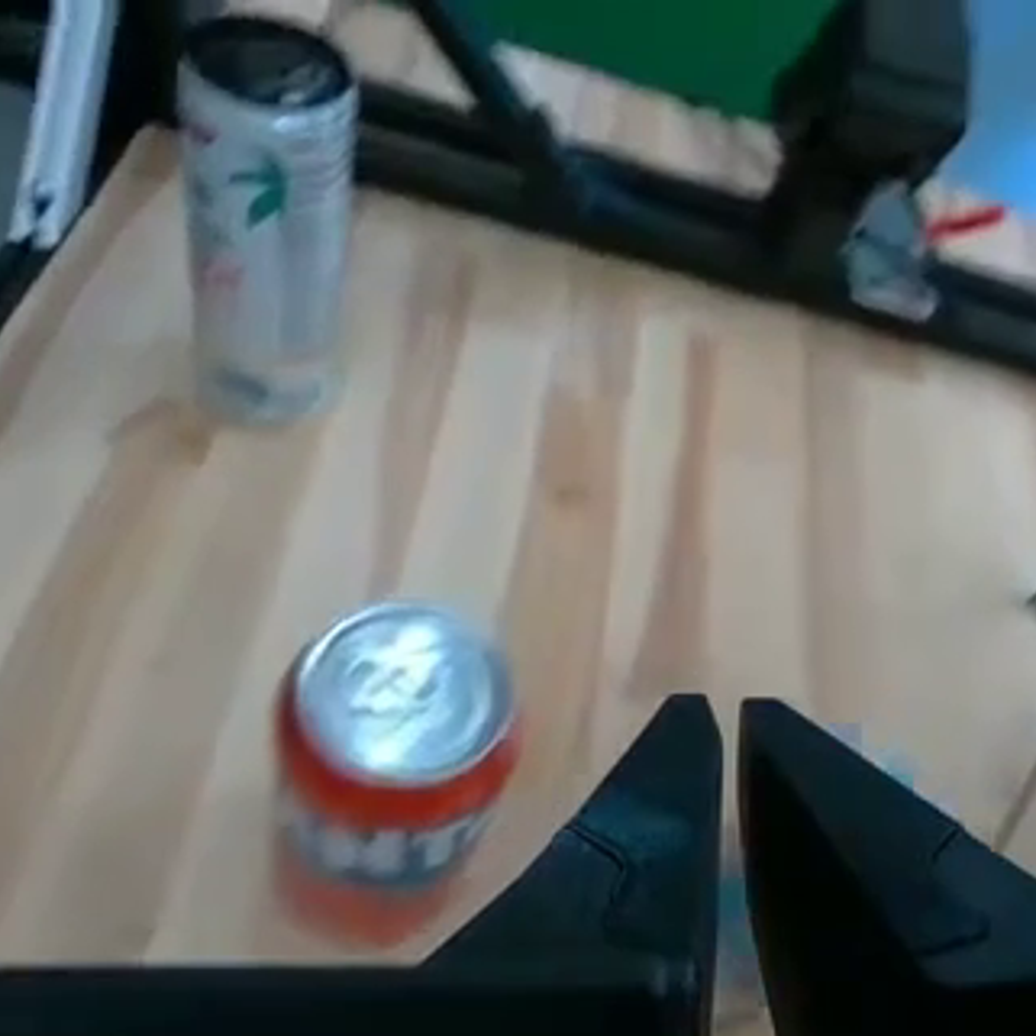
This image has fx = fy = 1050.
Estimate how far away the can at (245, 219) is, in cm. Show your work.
Actual size ~ 5.5 cm
Edges: (188, 219), (346, 219)
Apparent size = 346 - 188 = 158 px
Distance from the camera = focal length * actual size / apparent size = 1050 * 5.5 / 158 = 36.6 cm
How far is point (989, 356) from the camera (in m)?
0.640
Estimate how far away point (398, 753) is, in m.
0.259
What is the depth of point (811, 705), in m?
0.457
